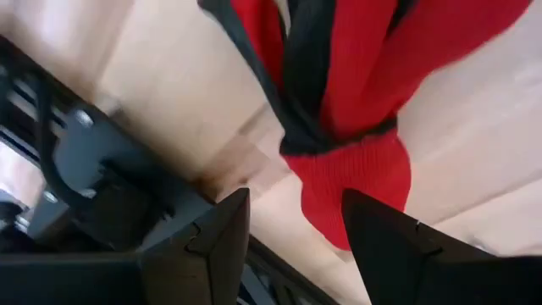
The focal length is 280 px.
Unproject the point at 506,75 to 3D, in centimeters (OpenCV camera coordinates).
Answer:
(11.5, -3.9, 13.4)

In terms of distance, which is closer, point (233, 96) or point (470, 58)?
point (470, 58)

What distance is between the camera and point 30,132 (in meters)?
0.188

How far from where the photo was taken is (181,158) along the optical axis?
0.203 meters

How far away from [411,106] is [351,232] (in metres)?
0.091

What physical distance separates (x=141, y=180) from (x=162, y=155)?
0.025 metres

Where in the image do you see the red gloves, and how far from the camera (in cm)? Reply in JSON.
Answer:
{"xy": [339, 93], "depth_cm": 9.4}

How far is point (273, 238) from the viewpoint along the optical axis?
0.229 meters

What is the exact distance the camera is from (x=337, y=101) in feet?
0.317

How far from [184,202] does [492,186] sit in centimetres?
19.9

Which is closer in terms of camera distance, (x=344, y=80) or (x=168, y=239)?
(x=168, y=239)

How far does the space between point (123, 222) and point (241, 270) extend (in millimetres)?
119

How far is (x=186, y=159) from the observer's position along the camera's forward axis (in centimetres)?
20.2

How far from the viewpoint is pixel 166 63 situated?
165mm

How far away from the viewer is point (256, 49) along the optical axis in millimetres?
101

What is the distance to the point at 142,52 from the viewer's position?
16.4cm

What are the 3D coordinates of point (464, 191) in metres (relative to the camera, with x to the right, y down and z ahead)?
(0.121, 0.023, 0.172)

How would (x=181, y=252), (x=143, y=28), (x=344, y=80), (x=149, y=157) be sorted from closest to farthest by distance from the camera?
(x=181, y=252) < (x=344, y=80) < (x=143, y=28) < (x=149, y=157)
